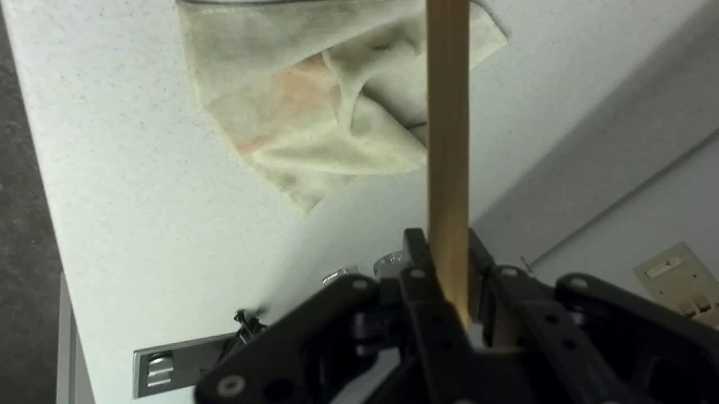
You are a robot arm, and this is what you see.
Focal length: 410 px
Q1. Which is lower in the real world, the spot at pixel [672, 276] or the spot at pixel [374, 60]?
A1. spot at pixel [374, 60]

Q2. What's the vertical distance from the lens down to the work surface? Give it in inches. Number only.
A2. 10.6

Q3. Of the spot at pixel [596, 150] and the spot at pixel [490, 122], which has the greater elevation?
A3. spot at pixel [596, 150]

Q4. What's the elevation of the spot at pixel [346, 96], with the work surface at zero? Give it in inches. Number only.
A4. 1.4

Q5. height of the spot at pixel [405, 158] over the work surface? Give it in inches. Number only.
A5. 1.6

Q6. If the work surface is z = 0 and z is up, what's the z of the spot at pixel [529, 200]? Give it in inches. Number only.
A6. 1.3

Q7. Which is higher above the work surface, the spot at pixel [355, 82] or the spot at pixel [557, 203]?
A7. spot at pixel [557, 203]

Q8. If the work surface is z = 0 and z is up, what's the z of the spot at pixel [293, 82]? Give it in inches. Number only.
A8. 0.0

